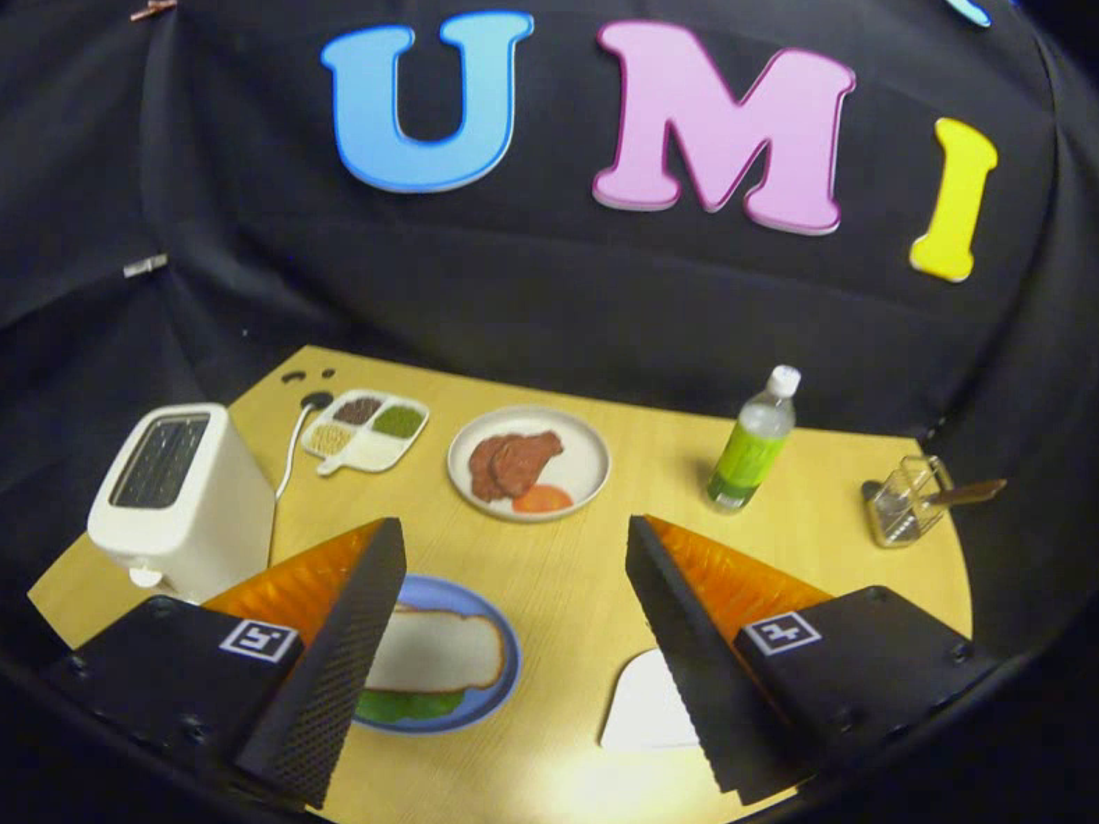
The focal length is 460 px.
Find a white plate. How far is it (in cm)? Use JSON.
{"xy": [578, 468], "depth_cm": 56.9}
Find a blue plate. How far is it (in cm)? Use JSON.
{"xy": [429, 593], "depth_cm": 37.3}
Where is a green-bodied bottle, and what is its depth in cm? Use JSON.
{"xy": [764, 422], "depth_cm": 41.2}
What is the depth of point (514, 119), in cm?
55.6
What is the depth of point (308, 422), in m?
0.633
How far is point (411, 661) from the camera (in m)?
0.303
